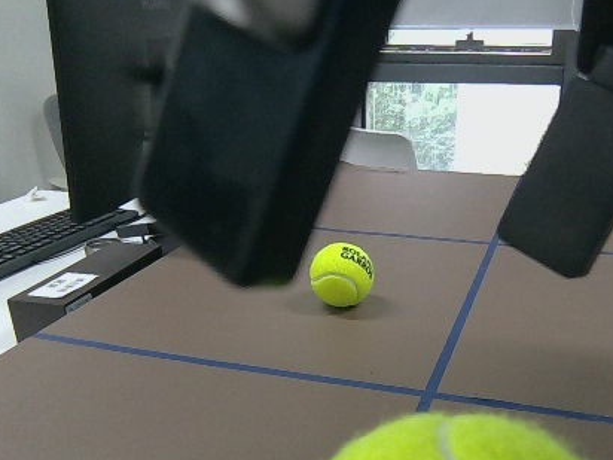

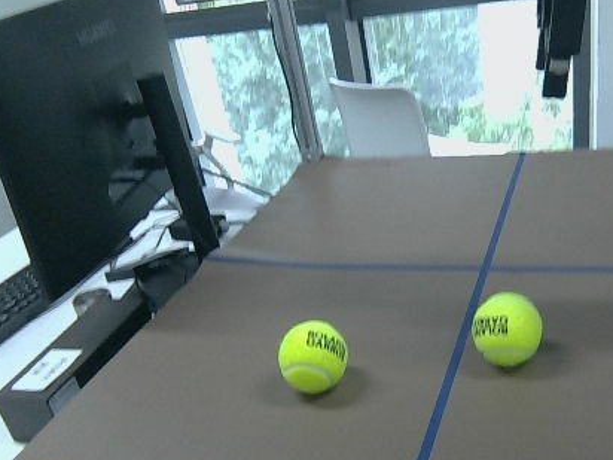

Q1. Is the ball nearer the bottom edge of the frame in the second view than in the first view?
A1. Yes.

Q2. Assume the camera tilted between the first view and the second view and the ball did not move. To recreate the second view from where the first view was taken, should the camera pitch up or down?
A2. Up.

